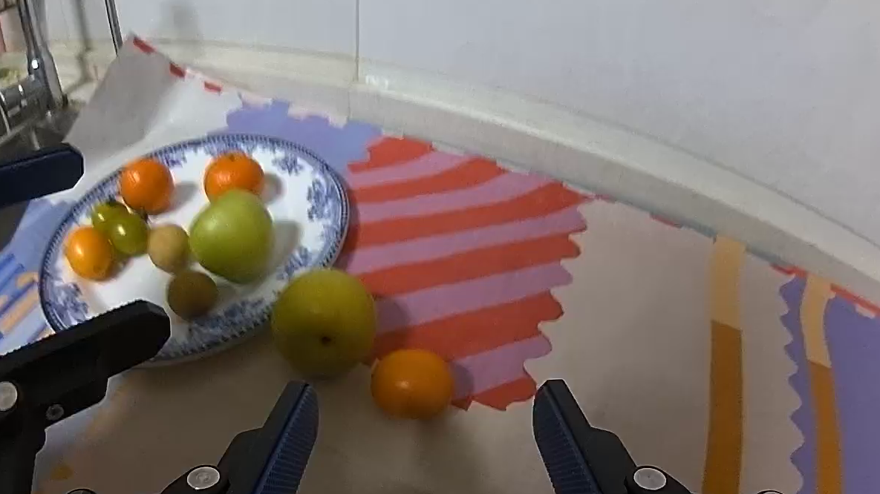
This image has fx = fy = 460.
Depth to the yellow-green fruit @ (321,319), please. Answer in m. about 0.186 meters
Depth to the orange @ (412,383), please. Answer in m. about 0.185 meters
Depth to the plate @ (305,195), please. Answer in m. about 0.297 meters
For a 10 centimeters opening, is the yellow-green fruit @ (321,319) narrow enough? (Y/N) Y
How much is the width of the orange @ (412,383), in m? about 0.035 meters
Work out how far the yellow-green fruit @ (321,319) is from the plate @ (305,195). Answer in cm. about 13.6 centimeters
